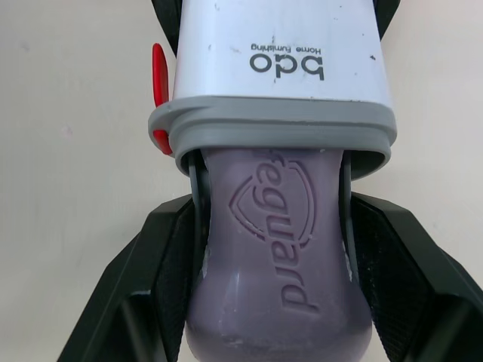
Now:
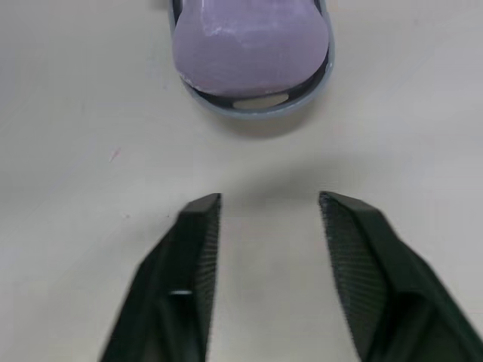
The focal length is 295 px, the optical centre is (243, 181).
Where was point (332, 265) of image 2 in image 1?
on the gripper
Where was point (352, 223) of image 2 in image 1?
on the gripper
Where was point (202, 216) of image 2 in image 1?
on the gripper
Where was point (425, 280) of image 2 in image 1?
on the gripper
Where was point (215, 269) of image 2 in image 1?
on the gripper
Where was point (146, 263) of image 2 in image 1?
on the gripper
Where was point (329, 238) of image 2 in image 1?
on the gripper
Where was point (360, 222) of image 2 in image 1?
on the gripper
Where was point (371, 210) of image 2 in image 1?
on the gripper
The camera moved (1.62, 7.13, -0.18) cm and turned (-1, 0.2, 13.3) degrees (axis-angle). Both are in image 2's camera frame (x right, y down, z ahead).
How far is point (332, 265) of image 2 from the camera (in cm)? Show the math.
In image 1: it moves with the camera, so can't triangulate
Estimated depth ≈ 8.1 cm
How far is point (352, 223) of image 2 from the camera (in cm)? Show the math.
In image 1: it moves with the camera, so can't triangulate
Estimated depth ≈ 7.3 cm
